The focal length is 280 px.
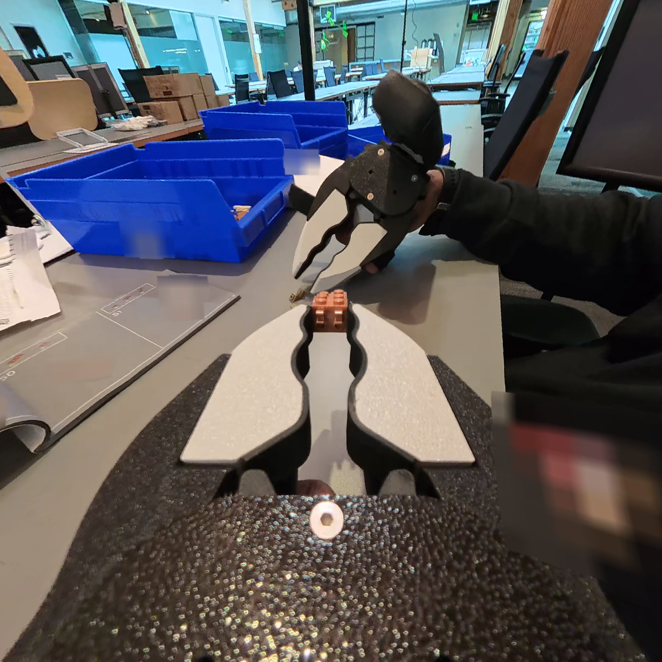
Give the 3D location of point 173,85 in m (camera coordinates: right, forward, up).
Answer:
(-1.191, 2.107, 1.861)

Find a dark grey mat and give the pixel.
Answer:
[107, 343]

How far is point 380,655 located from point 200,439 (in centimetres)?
5.1

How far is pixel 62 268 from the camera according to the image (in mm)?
379

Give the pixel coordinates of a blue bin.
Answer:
[150, 211]

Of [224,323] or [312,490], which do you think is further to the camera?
[224,323]

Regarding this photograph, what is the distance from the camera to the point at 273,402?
0.08m

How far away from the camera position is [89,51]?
4938 mm

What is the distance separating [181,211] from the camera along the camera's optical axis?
1.042 ft

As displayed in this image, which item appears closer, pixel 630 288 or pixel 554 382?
pixel 554 382

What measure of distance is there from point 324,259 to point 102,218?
0.28 metres

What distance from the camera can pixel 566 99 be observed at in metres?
1.15

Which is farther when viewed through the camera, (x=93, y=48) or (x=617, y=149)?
(x=93, y=48)

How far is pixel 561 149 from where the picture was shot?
3.36 metres

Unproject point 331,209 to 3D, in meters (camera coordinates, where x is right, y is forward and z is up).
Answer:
(0.000, 0.271, 0.118)

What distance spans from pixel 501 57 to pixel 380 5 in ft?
10.02

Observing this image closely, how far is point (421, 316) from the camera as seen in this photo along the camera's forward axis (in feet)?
0.89

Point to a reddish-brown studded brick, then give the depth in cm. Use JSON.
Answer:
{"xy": [329, 311], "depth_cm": 12.8}

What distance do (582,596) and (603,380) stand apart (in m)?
0.26

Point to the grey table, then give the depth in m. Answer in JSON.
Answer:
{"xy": [138, 407], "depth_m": 0.212}

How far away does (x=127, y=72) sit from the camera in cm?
222.2

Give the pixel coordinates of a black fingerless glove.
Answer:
(379, 265)
